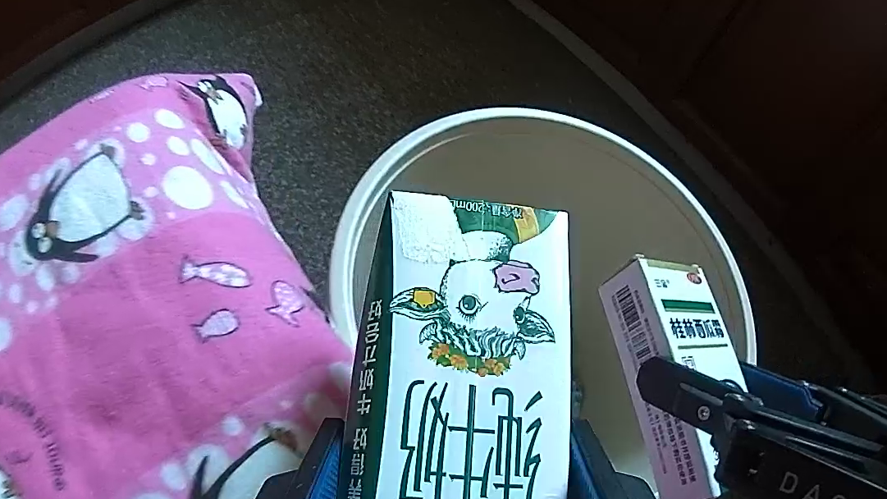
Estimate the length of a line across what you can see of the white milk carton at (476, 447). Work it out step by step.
Actual size: about 4.6 cm
Opposite edges: (345, 441), (567, 452)
Size in pixels = sqrt((567 - 345)^2 + (452 - 441)^2) = 222 px
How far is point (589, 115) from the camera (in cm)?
96.1
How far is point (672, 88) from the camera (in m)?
0.861
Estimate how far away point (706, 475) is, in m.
0.166
